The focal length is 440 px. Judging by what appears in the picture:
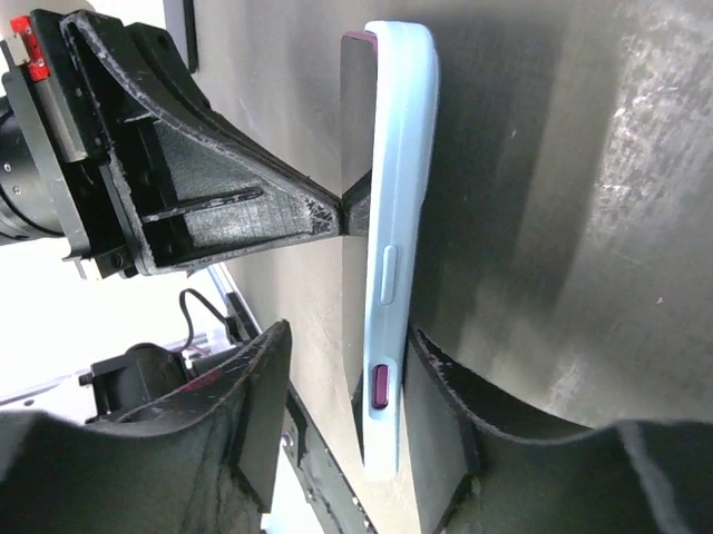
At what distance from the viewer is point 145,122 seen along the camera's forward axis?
17.2 centimetres

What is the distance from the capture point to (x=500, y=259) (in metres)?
0.133

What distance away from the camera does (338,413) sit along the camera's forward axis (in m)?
0.302

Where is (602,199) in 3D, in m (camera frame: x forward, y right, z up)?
(0.100, 0.057, 0.016)

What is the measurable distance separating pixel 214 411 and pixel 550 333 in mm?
93

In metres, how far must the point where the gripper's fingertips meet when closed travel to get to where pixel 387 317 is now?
0.031

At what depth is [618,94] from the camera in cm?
9.1

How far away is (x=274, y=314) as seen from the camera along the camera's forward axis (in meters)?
0.381

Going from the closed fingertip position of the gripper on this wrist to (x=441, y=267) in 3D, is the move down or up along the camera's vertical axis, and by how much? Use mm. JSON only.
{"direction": "up", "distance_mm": 21}

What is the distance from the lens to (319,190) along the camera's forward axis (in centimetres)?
18.1

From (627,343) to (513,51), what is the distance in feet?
0.256

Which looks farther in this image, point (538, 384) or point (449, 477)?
point (538, 384)

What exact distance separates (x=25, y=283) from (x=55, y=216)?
525 mm

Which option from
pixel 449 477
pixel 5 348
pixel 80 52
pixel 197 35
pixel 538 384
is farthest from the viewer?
pixel 5 348

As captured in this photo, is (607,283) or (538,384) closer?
(607,283)

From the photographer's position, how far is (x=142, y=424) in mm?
66

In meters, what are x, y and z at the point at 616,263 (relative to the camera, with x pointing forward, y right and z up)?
(0.101, 0.061, 0.002)

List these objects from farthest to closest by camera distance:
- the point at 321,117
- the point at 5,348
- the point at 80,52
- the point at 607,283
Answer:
the point at 5,348 > the point at 321,117 > the point at 80,52 > the point at 607,283

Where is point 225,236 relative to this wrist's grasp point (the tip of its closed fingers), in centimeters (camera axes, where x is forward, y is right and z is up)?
(3.5, -5.2, 3.5)

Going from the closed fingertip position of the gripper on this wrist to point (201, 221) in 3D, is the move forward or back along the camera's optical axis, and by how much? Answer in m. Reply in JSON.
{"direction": "forward", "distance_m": 0.035}

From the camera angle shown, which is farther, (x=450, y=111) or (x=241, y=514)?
(x=450, y=111)

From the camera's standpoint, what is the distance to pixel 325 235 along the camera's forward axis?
17.8cm

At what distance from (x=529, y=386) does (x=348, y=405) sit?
16.4 centimetres

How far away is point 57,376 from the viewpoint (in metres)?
0.684

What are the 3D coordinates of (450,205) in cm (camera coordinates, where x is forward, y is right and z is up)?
(14.6, 3.2, 2.2)

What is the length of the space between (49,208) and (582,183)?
20.0 cm
